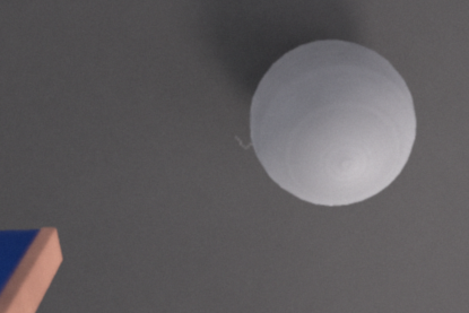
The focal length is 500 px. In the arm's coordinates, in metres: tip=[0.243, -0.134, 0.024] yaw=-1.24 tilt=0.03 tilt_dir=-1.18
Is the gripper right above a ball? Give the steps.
Ball: at (332, 122)
Spot straight below the gripper: (327, 169)
Offset right in the image ~ 0.001 m
Offset up in the image ~ 0.010 m
Image right, in the arm's axes = (cos(yaw), sin(yaw)) = (cos(-1.24), sin(-1.24)) = (0.325, -0.946)
Image up, in the arm's axes = (-sin(yaw), cos(yaw)) = (0.946, 0.325)
Move = offset right * image right + offset up * image up = 0.001 * (0.325, -0.946) + 0.010 * (0.946, 0.325) = (0.010, 0.002) m
New position = tip + move = (0.243, -0.134) + (0.010, 0.002) = (0.253, -0.132) m
Length of the move = sqrt(0.010**2 + 0.002**2) = 0.010 m
Lined up (within 0.02 m)? 0.010 < 0.02, so yes
